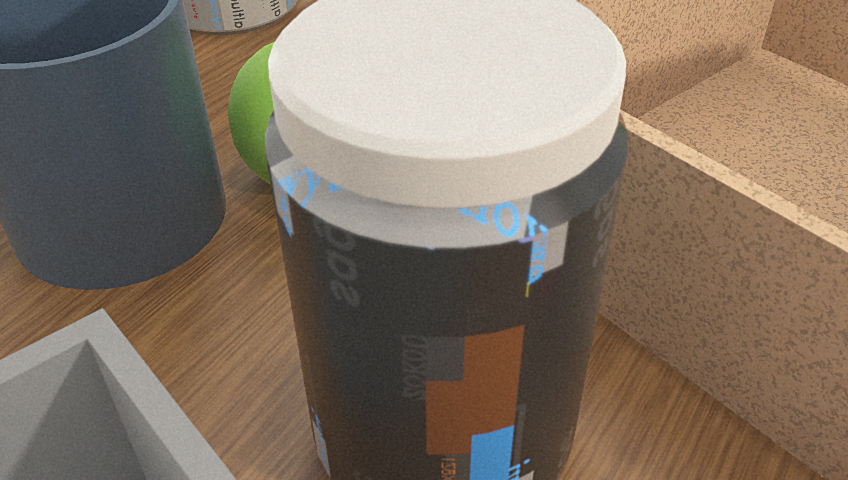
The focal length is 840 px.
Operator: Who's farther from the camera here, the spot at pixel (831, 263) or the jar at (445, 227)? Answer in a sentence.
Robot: The spot at pixel (831, 263) is farther.
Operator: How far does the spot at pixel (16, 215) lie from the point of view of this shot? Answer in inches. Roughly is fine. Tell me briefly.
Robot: About 11 inches.
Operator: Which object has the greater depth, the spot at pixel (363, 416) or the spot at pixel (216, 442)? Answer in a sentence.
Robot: The spot at pixel (216, 442) sits farther back.
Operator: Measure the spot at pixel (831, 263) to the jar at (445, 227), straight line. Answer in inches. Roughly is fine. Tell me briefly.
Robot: Around 4 inches, point to point.
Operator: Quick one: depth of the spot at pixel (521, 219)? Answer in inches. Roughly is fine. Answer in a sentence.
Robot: The spot at pixel (521, 219) sits about 6 inches away.
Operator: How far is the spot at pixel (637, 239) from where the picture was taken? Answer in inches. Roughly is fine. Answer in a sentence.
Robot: The spot at pixel (637, 239) sits about 10 inches away.
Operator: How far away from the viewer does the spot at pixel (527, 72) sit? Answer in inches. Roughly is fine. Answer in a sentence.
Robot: It's about 6 inches away.
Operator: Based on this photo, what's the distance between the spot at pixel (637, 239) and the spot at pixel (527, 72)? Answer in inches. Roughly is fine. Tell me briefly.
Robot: approx 4 inches
